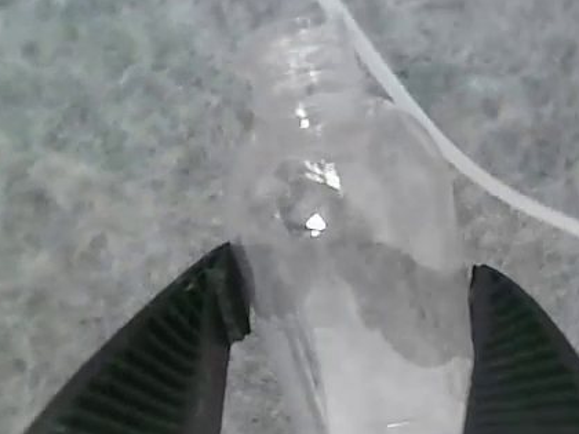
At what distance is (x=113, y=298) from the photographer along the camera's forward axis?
0.139m

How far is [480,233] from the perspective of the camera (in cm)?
14.7

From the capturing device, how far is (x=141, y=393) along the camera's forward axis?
0.097 metres

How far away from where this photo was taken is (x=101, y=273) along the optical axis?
0.136 metres

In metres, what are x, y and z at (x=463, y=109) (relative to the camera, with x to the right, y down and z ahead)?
(0.039, -0.024, 0.134)

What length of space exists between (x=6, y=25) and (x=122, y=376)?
0.067 meters

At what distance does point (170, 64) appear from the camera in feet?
0.399

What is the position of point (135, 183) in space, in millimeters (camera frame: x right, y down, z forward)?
(-31, -7, 129)

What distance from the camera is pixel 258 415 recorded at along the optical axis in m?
0.155

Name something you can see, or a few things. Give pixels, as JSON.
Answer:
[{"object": "clear bottle", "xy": [349, 201]}]

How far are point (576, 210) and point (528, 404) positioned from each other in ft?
0.239

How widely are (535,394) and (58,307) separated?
0.097 metres

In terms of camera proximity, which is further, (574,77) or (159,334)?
(574,77)

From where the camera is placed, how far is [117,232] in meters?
0.133

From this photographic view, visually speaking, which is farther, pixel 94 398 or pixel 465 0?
pixel 465 0

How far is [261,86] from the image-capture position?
124mm

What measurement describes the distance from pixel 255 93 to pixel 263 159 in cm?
1.4
